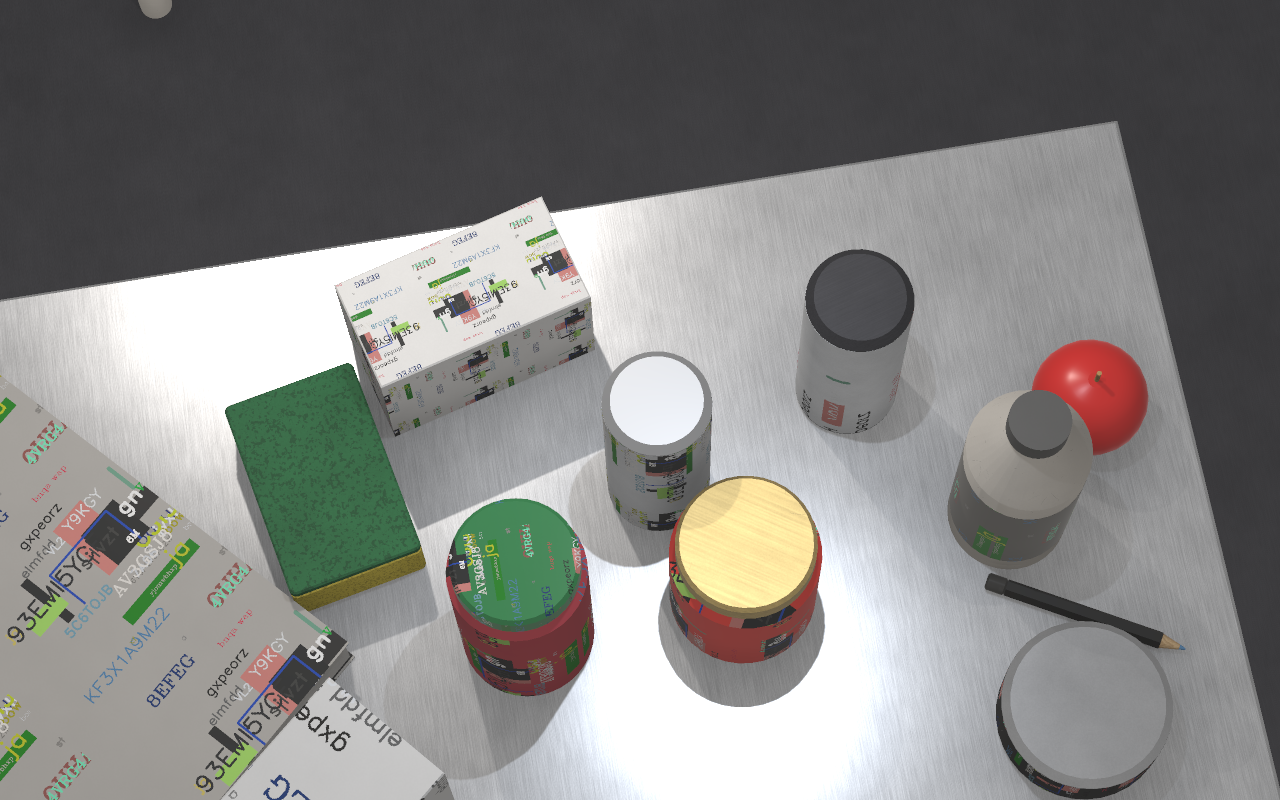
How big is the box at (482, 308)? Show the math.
Real size ~ 11.8 cm
Opposite edges: (361, 362), (576, 268)
Size in the image = sqrt((576 - 361)**2 + (362 - 268)**2) = 235 px
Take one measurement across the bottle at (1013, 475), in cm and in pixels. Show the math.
Real size ~ 5.9 cm
Opposite edges: (961, 454), (1076, 502)
Size in the image = sqrt((1076 - 961)**2 + (502 - 454)**2) = 125 px
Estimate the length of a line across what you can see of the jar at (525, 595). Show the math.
Real size ~ 6.5 cm
Opposite edges: (454, 613), (588, 580)
Size in the image = sqrt((588 - 454)**2 + (613 - 580)**2) = 138 px
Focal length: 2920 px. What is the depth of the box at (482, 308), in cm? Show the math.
Distance from the camera = focal length * real size / size in the image = 2920 * 11.8 / 235 = 146.6 cm
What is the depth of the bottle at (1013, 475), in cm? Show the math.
Distance from the camera = focal length * real size / size in the image = 2920 * 5.9 / 125 = 137.8 cm
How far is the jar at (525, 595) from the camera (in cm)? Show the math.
Distance from the camera = focal length * real size / size in the image = 2920 * 6.5 / 138 = 137.5 cm
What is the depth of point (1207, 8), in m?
2.572
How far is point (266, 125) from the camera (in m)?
2.546
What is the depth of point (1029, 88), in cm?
254.9
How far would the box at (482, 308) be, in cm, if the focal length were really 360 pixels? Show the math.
Distance from the camera = focal length * real size / size in the image = 360 * 11.8 / 235 = 18.1 cm
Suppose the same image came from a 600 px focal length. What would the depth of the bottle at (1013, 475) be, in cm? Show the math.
Distance from the camera = focal length * real size / size in the image = 600 * 5.9 / 125 = 28.3 cm
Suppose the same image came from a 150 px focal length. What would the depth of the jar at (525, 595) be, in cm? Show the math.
Distance from the camera = focal length * real size / size in the image = 150 * 6.5 / 138 = 7.1 cm
